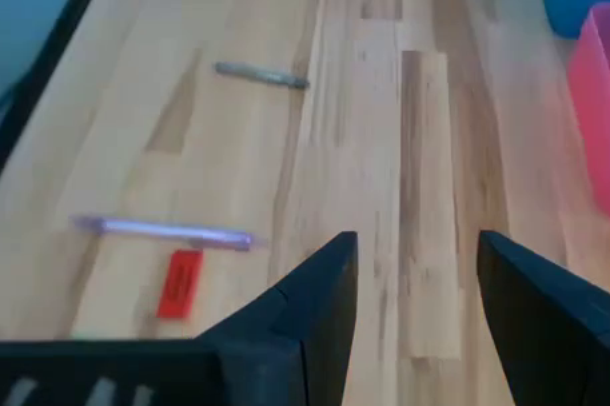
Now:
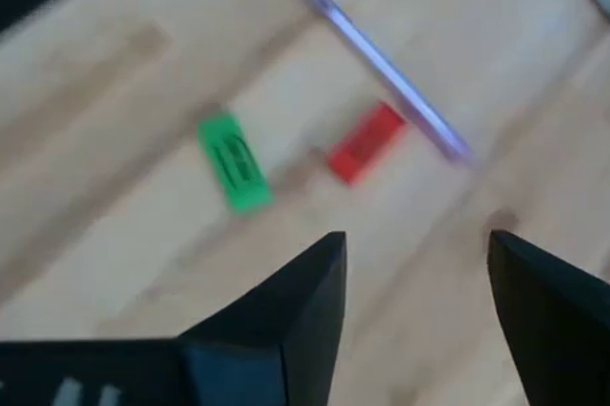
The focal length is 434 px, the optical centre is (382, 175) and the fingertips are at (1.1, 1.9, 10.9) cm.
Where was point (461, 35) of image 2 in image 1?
[205, 170]
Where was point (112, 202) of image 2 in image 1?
out of view
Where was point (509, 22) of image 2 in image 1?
[232, 138]
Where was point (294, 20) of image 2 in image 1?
[84, 250]
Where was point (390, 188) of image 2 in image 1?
[215, 300]
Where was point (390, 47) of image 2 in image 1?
[160, 213]
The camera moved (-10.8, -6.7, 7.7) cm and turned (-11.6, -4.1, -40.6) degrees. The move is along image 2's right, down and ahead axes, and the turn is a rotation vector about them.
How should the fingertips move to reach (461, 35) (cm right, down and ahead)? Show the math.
Match in image 1: (205, 170)
Lens distortion: small
With the camera's turn undone = (205, 170) rotated by (11.6, 4.1, 40.6) degrees = (307, -19)
Parallax in x = 307 - 461 = -154 px
Pixels from centre = 307 - 382 = -75 px
Depth = (focal length * move right - pixels from centre * move ahead) / parallax = (434 * (-10.8) - (-75) * 7.7) / (-154) = (-4687.2 - (-577.5)) / (-154) = -4109.7 / (-154) = 26.7 cm
Right of the camera = (x - centre x) * depth / focal length = (461 - 382) * 26.7 / 434 = 4.9 cm
Down from the camera = (y - centre y) * depth / focal length = (35 - 175) * 26.7 / 434 = -8.6 cm
From the fingertips = (right, down, depth) - fingertips = (4.9, -8.6, 26.7) - (1.1, 1.9, 10.9) = (3.8, -10.5, 15.8) cm
Would closing now pinch that exact spot? no
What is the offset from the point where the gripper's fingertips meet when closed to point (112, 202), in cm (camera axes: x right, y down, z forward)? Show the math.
Match in image 1: out of view, so can't triangulate
Depth by eye: about 20.3 cm
Right of the camera: about -12.8 cm
Down from the camera: about 1.3 cm
From the fingertips = (right, down, depth) - fingertips = (-12.8, 1.3, 20.3) - (1.1, 1.9, 10.9) = (-13.9, -0.6, 9.4) cm
Would closing now pinch that exact spot? no
